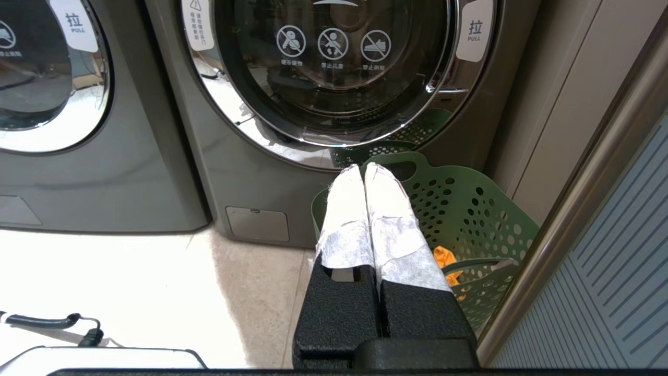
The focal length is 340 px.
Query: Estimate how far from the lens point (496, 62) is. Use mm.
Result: Maybe 602 mm.
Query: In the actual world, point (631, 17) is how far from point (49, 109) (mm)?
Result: About 1087 mm.
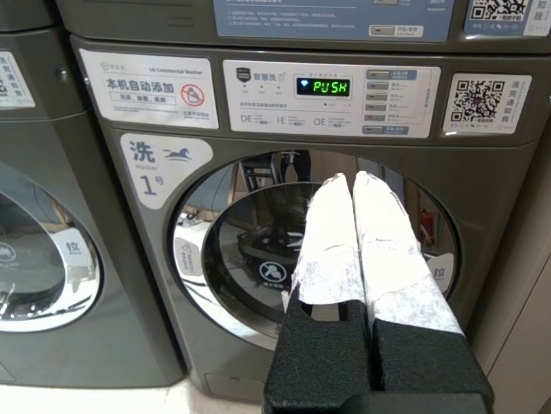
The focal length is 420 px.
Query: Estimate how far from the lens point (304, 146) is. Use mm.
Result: Maybe 628 mm.
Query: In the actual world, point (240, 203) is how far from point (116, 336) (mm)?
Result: About 581 mm.
